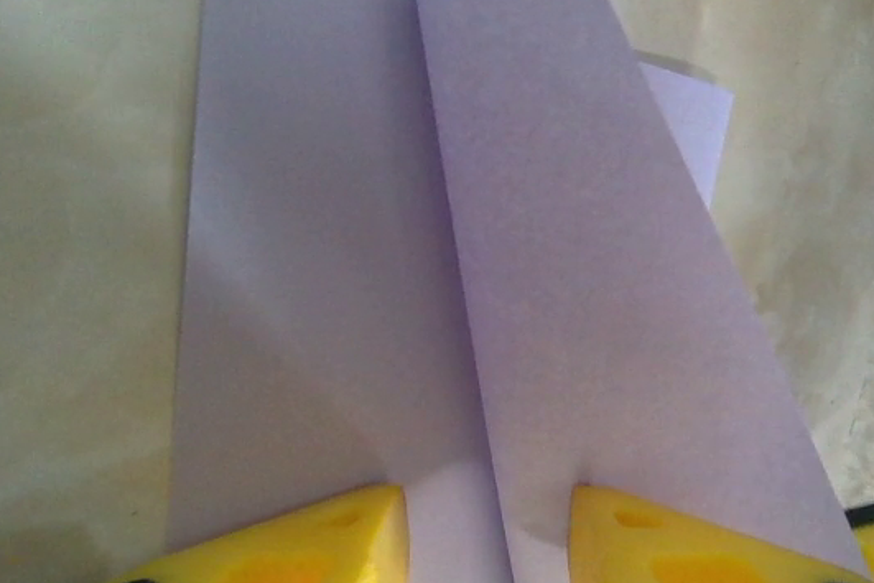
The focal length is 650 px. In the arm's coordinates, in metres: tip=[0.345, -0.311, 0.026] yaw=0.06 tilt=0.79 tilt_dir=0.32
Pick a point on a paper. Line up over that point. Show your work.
Paper: pixel (593, 292)
Spot straight below the gripper: (486, 517)
Error right in the picture ≈ 0.003 m
Error up in the picture ≈ 0.037 m
Picture right, in the arm's axes = (cos(yaw), sin(yaw)) = (cos(0.06), sin(0.06)) = (0.998, 0.060)
Picture up, in the arm's axes = (-sin(yaw), cos(yaw)) = (-0.060, 0.998)
Move = error right × picture right + error up × picture up = 0.003 × (0.998, 0.060) + 0.037 × (-0.060, 0.998) = (0.001, 0.037) m
New position = tip + move = (0.345, -0.311) + (0.001, 0.037) = (0.346, -0.274) m
Distance to move = √(0.001² + 0.037²) = 0.037 m
Lined up before the move (within 0.02 m)? 0.037 ≥ 0.02, so no
